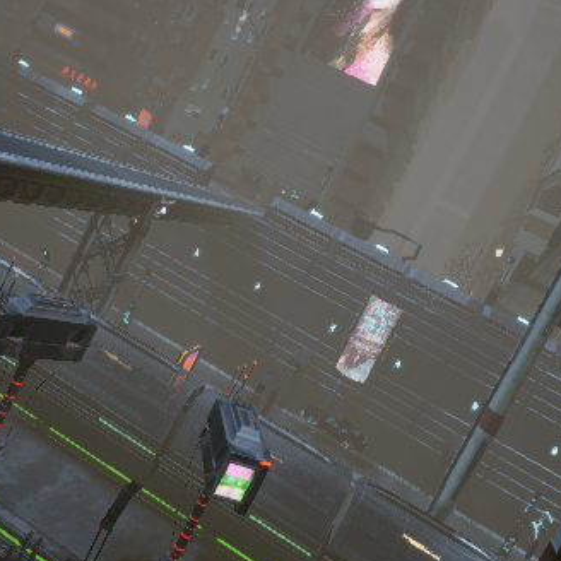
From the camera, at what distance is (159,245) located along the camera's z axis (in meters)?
45.1

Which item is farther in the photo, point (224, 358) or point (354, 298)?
point (224, 358)

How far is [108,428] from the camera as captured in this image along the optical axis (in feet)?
87.8

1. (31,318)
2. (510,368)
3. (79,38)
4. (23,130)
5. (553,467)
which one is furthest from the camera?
(79,38)

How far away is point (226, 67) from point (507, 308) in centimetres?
3628

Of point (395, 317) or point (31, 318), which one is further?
point (395, 317)

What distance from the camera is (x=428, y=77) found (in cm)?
5601

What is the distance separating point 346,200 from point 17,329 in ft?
143

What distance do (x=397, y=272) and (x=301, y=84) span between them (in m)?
22.8

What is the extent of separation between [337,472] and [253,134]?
106 ft

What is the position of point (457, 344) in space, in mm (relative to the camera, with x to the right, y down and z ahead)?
(12992, 4523, 39612)

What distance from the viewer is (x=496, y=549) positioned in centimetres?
3730

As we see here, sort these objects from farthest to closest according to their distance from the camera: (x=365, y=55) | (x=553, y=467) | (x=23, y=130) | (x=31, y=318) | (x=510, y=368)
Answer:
(x=365, y=55) > (x=23, y=130) > (x=553, y=467) > (x=510, y=368) > (x=31, y=318)

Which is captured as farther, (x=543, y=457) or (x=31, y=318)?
(x=543, y=457)

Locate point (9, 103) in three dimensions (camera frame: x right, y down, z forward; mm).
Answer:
(-23253, -15471, 47552)

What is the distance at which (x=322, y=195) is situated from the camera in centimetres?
5229

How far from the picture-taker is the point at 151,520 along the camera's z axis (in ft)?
86.2

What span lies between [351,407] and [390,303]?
8.61 m

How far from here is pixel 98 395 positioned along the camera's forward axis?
28.9 m

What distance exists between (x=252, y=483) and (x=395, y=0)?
69486 millimetres

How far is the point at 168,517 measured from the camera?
2703 centimetres

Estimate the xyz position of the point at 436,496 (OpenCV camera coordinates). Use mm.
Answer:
(8045, 10867, 28271)

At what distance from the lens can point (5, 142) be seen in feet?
66.7
